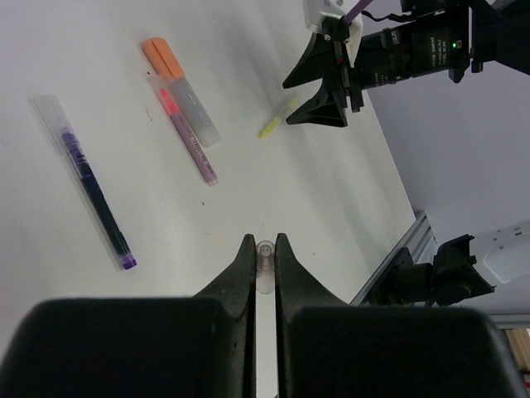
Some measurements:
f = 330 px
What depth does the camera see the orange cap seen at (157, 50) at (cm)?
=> 31.0
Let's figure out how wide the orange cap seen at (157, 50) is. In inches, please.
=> 0.9
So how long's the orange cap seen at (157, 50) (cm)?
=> 4.2
